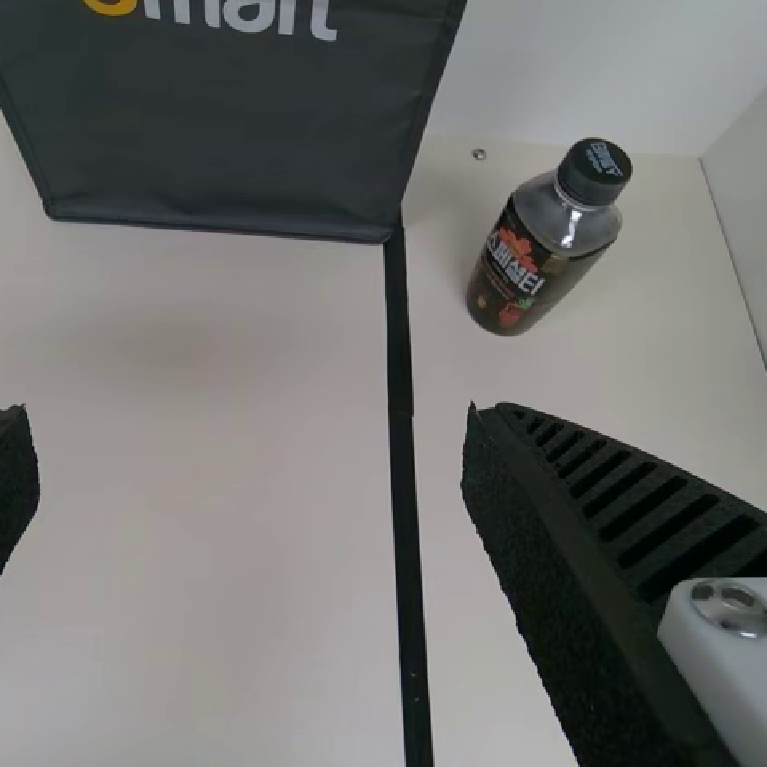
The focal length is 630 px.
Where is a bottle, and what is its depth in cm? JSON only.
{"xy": [558, 222], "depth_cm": 39.5}
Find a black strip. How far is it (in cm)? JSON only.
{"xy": [398, 331], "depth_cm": 50.2}
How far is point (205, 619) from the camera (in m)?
0.402
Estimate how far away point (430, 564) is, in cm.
42.7
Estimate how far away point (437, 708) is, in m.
0.389
